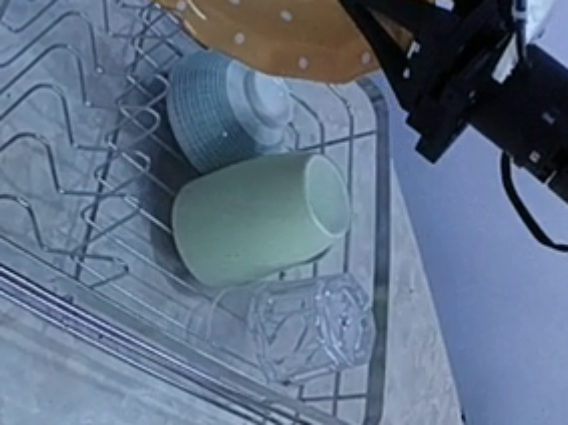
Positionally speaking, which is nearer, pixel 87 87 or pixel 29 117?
pixel 29 117

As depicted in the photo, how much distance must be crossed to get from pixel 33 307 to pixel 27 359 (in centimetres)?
3.4

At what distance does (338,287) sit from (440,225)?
1.639ft

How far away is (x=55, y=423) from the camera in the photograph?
39.1cm

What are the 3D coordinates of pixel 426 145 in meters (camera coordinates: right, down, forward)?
(0.075, -0.034, 0.366)

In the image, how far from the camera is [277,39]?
42.6cm

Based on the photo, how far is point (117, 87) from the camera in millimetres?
513

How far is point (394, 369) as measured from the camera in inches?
29.31

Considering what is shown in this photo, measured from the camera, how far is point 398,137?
0.938 m

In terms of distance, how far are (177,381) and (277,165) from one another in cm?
16.3

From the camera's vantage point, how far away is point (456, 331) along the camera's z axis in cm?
94.0

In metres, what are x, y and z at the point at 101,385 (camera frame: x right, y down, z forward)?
(-0.113, 0.111, 0.429)

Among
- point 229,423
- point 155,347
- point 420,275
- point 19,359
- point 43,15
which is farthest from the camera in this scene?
point 420,275

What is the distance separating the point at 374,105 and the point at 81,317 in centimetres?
33.7

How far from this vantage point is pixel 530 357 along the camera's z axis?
2.899 ft

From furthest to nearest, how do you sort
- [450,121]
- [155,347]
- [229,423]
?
[229,423] > [155,347] > [450,121]

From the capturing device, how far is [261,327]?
0.574m

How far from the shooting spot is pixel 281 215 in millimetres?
446

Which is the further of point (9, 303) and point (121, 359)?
point (121, 359)

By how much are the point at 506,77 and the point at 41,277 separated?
26.3 centimetres

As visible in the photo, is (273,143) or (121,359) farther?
(273,143)

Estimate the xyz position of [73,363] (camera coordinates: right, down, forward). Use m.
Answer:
(-0.127, 0.094, 0.415)

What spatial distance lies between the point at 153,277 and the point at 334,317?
0.425 ft
